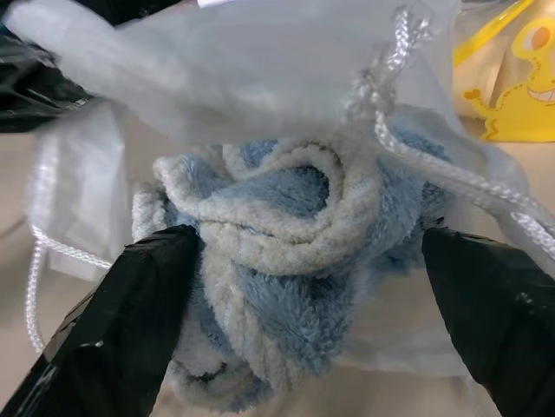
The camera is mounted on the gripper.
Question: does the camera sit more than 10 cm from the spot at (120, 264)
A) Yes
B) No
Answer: B) No

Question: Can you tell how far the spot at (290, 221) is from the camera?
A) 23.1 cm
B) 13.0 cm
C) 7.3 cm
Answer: C) 7.3 cm

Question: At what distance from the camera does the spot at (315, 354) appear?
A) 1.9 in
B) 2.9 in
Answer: B) 2.9 in

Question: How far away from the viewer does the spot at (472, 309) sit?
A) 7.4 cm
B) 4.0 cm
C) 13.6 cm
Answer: A) 7.4 cm

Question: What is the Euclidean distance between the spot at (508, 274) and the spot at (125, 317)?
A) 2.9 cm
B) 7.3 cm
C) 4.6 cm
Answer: B) 7.3 cm

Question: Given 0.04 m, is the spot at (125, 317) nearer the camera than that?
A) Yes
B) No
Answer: B) No

